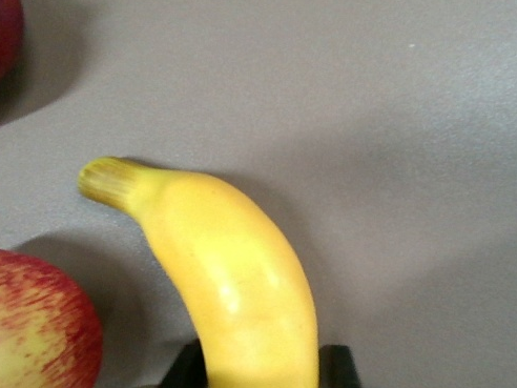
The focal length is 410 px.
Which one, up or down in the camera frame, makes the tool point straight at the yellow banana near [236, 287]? Judging by the wrist camera, the tool tip reaches alignment with the yellow banana near [236, 287] by moving up.
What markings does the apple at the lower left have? Red streaks over yellow
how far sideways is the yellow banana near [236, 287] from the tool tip The horizontal offset in the image from the tool tip to the yellow banana near [236, 287] is 0.5 cm to the left.
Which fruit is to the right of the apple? The banana
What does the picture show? A yellow banana lies on a plain gray surface near the dark tips of a gripper, with a red and yellow apple and another red object partly visible at the left edge.
